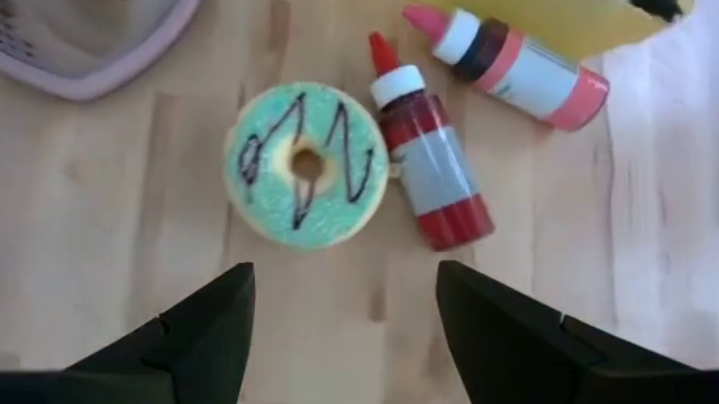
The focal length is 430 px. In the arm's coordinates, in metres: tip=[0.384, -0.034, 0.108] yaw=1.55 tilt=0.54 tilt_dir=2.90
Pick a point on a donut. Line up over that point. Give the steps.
Donut: at (305, 119)
Spot straight below the gripper: (305, 284)
Gap right in the image ~ -0.004 m
Gap up in the image ~ 0.078 m
Image right, in the arm's axes = (cos(yaw), sin(yaw)) = (cos(1.55), sin(1.55)) = (0.021, 1.000)
Image up, in the arm's axes = (-sin(yaw), cos(yaw)) = (-1.000, 0.021)
Move = gap right * image right + gap up * image up = -0.004 * (0.021, 1.000) + 0.078 * (-1.000, 0.021) = (-0.078, -0.002) m
Goal = tip + move = (0.384, -0.034) + (-0.078, -0.002) = (0.306, -0.036) m
Length of the move = sqrt((-0.078)**2 + (-0.002)**2) = 0.078 m
Lined up to begin with (within 0.02 m)? 0.078 >= 0.02, so no
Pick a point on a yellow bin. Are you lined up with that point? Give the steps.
Yellow bin: at (566, 12)
Spot straight below the gripper: (305, 284)
Gap right in the image ~ 0.132 m
Gap up in the image ~ 0.141 m
Image right, in the arm's axes = (cos(yaw), sin(yaw)) = (cos(1.55), sin(1.55)) = (0.021, 1.000)
Image up, in the arm's axes = (-sin(yaw), cos(yaw)) = (-1.000, 0.021)
Move = gap right * image right + gap up * image up = 0.132 * (0.021, 1.000) + 0.141 * (-1.000, 0.021) = (-0.138, 0.135) m
Goal = tip + move = (0.384, -0.034) + (-0.138, 0.135) = (0.246, 0.101) m
Length of the move = sqrt((-0.138)**2 + 0.135**2) = 0.193 m
Lined up (within 0.02 m)? 0.193 >= 0.02, so no
